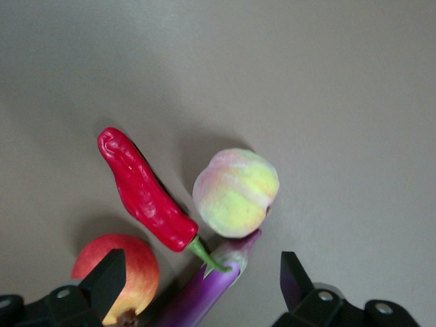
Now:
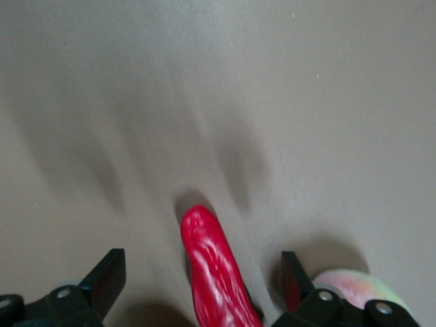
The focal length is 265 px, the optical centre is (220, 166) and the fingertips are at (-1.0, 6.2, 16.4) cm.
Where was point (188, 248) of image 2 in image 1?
[106, 158]
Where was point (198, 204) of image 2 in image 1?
[109, 126]
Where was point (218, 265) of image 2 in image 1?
[131, 166]
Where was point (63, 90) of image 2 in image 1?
out of view
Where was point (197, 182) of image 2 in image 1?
[107, 111]
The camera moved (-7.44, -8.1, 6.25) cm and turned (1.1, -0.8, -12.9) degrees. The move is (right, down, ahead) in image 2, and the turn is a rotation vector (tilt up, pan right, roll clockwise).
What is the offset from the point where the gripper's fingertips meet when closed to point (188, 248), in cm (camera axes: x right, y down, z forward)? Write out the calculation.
In image 1: (106, 158)
Lens distortion: small
With the camera's turn undone = (106, 158) rotated by (-1.1, 0.8, 12.9) degrees = (115, 138)
Parallax in y = 138 - 248 = -110 px
Pixels from centre = 138 - 166 = -28 px
Depth = (focal length * move down - pixels from centre * move ahead) / parallax = (265 * (-8.1) - (-28) * 6.25) / (-110) = (-2146.5 - (-175)) / (-110) = -1971.5 / (-110) = 17.9 cm
Right of the camera = (x - centre x) * depth / focal length = (188 - 220) * 17.9 / 265 = -2.2 cm
Down from the camera = (y - centre y) * depth / focal length = (248 - 166) * 17.9 / 265 = 5.5 cm
Offset = (right, down, depth) - fingertips = (-2.2, 5.5, 17.9) - (-1.0, 6.2, 16.4) = (-1.2, -0.7, 1.5) cm
Between the fingers? no
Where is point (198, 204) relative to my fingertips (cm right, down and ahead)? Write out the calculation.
In image 1: (109, 126)
Lens distortion: small
With the camera's turn undone = (109, 126) rotated by (-1.1, 0.8, 12.9) degrees = (125, 108)
Parallax in y = 108 - 204 = -96 px
Pixels from centre = 108 - 166 = -58 px
Depth = (focal length * move down - pixels from centre * move ahead) / parallax = (265 * (-8.1) - (-58) * 6.25) / (-96) = (-2146.5 - (-362.5)) / (-96) = -1784 / (-96) = 18.6 cm
Right of the camera = (x - centre x) * depth / focal length = (198 - 220) * 18.6 / 265 = -1.5 cm
Down from the camera = (y - centre y) * depth / focal length = (204 - 166) * 18.6 / 265 = 2.7 cm
Offset = (right, down, depth) - fingertips = (-1.5, 2.7, 18.6) - (-1.0, 6.2, 16.4) = (-0.5, -3.5, 2.2) cm
Between the fingers? no
